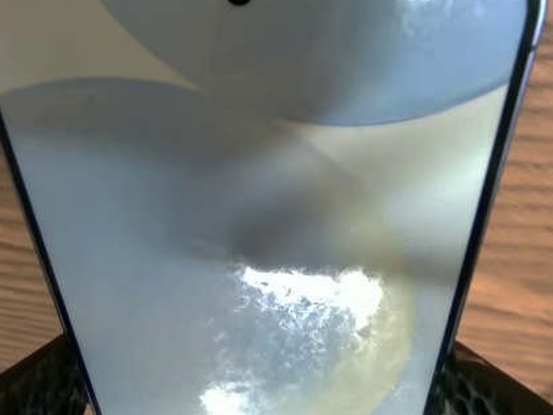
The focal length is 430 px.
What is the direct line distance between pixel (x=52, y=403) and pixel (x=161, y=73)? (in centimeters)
I'd say 6.2 cm.
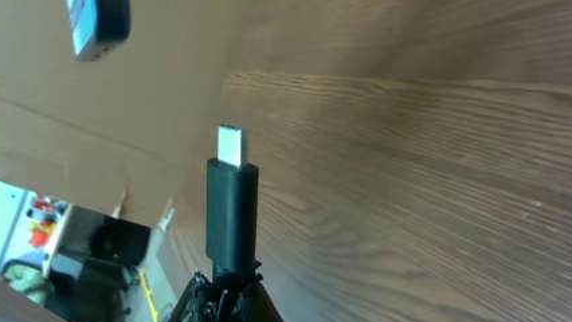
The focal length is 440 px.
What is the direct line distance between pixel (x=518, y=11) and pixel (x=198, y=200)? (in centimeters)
I'd say 60.9 cm.
